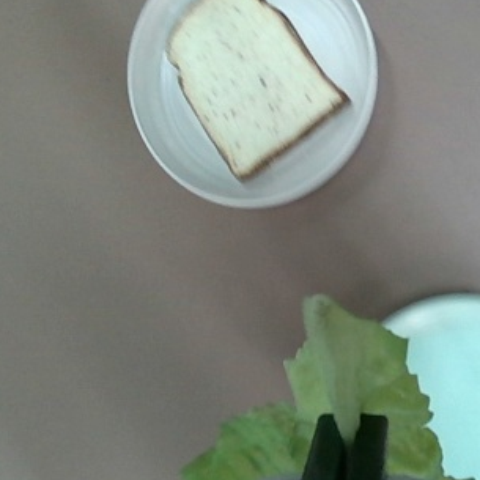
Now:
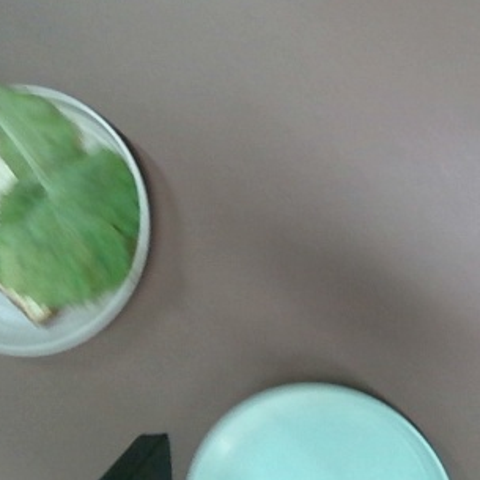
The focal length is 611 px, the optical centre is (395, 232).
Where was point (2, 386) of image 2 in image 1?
[187, 230]
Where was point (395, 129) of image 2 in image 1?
out of view
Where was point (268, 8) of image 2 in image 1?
out of view
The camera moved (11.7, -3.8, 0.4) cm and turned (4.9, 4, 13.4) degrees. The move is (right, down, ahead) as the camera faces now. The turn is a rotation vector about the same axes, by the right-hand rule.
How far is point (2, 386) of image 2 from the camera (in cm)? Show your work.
Same point in image 1: (187, 230)
Lens distortion: too large to triangulate
Estimated depth ~ 48.2 cm
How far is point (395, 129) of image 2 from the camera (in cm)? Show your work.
Same point in image 1: out of view, so can't triangulate
Estimated depth ~ 45.3 cm
